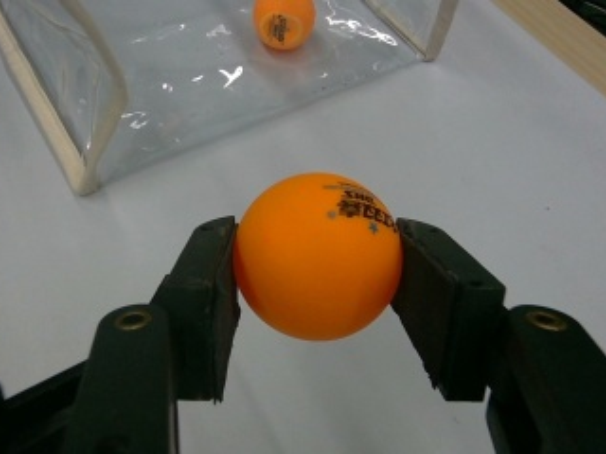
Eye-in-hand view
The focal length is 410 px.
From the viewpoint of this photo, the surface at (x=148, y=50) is 26 centimeters away.
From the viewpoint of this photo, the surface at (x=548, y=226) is 24 centimeters away.
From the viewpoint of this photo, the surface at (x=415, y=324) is 9 centimeters away.
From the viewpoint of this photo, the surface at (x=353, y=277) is 8 centimeters away.
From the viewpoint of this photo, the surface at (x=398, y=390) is 18 centimeters away.
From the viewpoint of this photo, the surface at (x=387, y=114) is 26 centimeters away.
